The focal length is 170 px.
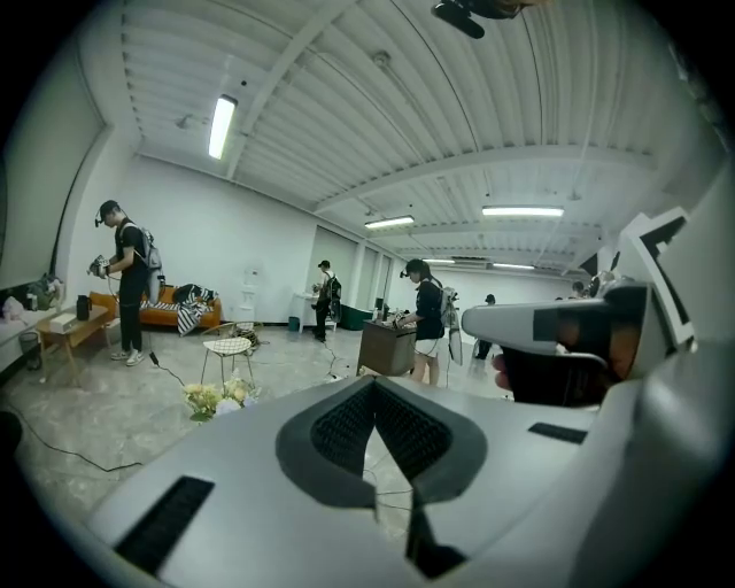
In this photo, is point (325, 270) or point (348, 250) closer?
point (325, 270)

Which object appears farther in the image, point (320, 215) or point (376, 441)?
point (320, 215)

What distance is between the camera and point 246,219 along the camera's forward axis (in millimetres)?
2802

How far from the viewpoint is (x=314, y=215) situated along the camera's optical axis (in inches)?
154.20

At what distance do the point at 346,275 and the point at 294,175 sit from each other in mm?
3011

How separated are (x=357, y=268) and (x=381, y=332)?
3.524m

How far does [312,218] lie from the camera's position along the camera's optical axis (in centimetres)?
390.5

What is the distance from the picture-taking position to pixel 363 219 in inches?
166.55

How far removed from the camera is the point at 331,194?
315.7 centimetres

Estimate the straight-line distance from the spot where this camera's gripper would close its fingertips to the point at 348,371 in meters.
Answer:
2.326

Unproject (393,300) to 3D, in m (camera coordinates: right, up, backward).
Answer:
(0.764, -0.196, -5.650)

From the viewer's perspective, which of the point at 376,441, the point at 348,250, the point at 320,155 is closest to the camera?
the point at 376,441

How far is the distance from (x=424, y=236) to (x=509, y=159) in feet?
10.765

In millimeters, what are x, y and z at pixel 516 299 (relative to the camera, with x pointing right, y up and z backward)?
(4509, -148, -4443)

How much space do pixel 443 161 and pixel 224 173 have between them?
3575 mm

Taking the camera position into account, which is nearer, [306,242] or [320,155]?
[320,155]

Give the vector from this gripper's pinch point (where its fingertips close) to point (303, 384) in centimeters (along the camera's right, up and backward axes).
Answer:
(-71.6, -90.8, -156.2)

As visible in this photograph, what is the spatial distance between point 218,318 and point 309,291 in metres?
2.175

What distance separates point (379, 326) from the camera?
1921 millimetres

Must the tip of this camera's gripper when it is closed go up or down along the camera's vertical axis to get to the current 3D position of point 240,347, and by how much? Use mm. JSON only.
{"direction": "down", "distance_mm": 387}

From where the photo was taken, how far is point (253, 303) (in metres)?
2.839

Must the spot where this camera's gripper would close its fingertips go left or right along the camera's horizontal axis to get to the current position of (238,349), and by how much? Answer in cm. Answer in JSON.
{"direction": "left", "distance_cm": 107.4}

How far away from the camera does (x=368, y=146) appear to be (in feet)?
5.886

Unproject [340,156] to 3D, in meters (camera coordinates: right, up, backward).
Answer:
(-0.413, 1.929, -2.041)

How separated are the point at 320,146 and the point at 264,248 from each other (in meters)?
2.249

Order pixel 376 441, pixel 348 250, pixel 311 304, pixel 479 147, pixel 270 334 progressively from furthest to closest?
1. pixel 348 250
2. pixel 311 304
3. pixel 270 334
4. pixel 479 147
5. pixel 376 441

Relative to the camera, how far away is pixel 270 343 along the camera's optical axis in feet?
8.303
